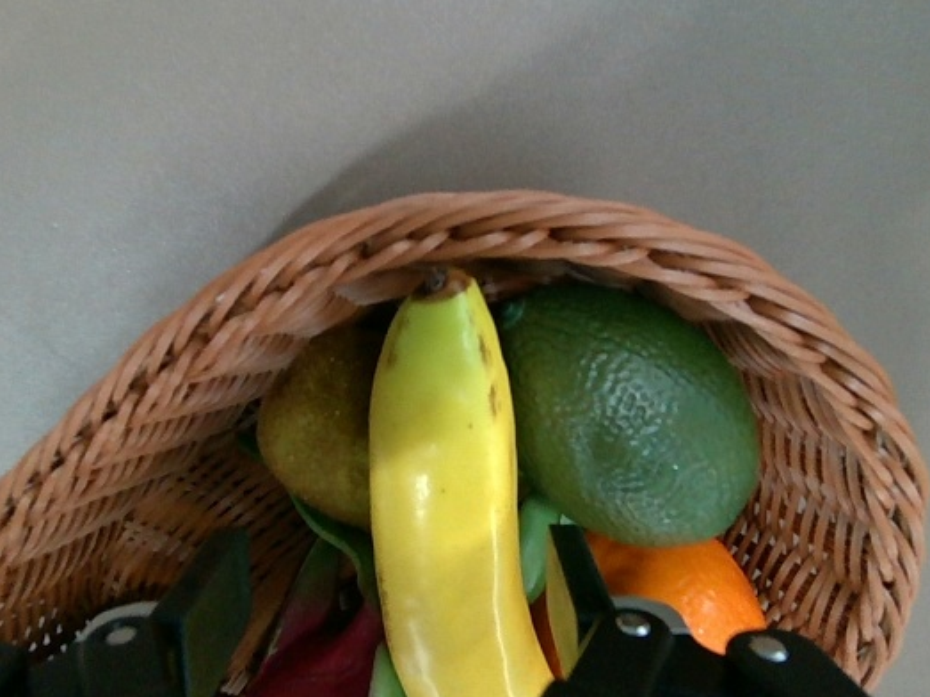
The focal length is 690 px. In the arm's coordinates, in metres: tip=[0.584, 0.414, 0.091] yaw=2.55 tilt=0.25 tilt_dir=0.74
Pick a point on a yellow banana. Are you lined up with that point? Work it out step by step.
Yellow banana: pixel (466, 655)
Spot straight below the gripper: (397, 547)
Offset right in the image: about 0.017 m
Offset up in the image: about -0.029 m
Image right, in the arm's axes = (cos(yaw), sin(yaw)) = (cos(2.55), sin(2.55)) = (-0.830, 0.558)
Image up, in the arm's axes = (-sin(yaw), cos(yaw)) = (-0.558, -0.830)
Move = offset right * image right + offset up * image up = 0.017 * (-0.830, 0.558) + (-0.029) * (-0.558, -0.830) = (0.002, 0.034) m
Target = tip + move = (0.584, 0.414) + (0.002, 0.034) = (0.586, 0.448) m
Length of the move = sqrt(0.002^2 + 0.034^2) = 0.034 m
Lined up (within 0.02 m)? 0.034 >= 0.02, so no
